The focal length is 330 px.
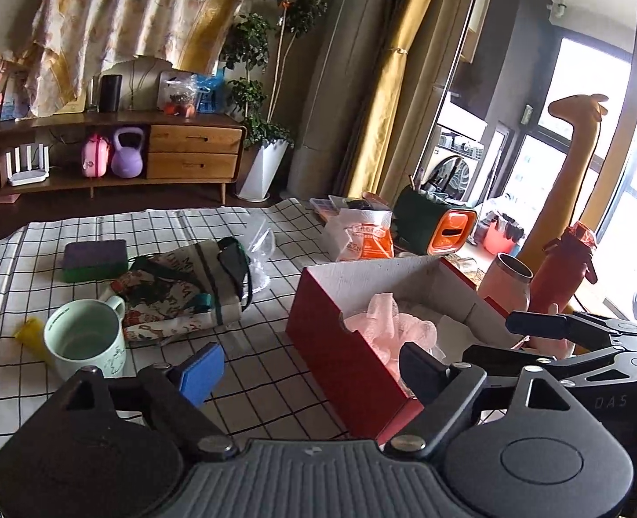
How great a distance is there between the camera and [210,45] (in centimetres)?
146.6

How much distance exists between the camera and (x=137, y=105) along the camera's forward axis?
5.117ft

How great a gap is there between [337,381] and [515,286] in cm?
39.7

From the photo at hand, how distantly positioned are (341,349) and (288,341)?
0.374 ft

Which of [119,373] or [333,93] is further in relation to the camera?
[333,93]

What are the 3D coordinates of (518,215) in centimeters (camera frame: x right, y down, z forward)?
(191.7, -42.5, 271.7)

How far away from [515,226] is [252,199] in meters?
2.155

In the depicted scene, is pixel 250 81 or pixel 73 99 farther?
pixel 250 81

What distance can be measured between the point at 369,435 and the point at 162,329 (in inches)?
9.95

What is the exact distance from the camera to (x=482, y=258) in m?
2.527

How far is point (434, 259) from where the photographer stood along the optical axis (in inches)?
21.48

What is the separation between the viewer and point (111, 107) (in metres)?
1.408

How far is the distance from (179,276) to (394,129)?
1742 mm

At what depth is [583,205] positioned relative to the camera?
1041mm

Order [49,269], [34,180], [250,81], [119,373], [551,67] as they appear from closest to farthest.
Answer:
1. [119,373]
2. [49,269]
3. [34,180]
4. [250,81]
5. [551,67]

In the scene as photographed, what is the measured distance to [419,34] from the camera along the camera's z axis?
59.81 inches

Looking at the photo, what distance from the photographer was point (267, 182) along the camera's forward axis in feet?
6.474

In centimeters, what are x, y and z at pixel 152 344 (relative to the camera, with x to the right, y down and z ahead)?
(-20.5, 10.4, 36.0)

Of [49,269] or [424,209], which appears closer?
[49,269]

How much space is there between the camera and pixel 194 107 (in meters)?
1.572

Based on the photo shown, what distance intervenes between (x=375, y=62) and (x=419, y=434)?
6.598 feet

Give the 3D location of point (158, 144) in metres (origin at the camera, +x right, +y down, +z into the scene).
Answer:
(-0.805, -0.587, 1.462)

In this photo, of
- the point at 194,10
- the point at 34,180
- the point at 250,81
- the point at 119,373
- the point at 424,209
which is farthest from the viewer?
the point at 250,81
